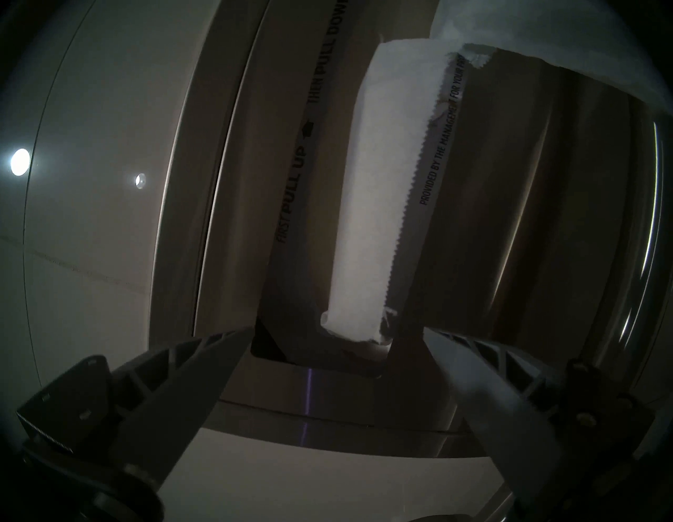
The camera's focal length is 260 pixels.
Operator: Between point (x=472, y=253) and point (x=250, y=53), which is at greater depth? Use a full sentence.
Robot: Of the two, point (x=472, y=253) and point (x=250, y=53), the farther is point (x=472, y=253).
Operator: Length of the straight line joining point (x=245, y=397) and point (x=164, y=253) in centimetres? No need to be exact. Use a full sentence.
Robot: The vector from point (x=245, y=397) to point (x=164, y=253) has a length of 9 centimetres.
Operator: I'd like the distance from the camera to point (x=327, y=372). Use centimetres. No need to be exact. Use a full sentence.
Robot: The estimated depth of point (x=327, y=372) from the camera is 14 centimetres.
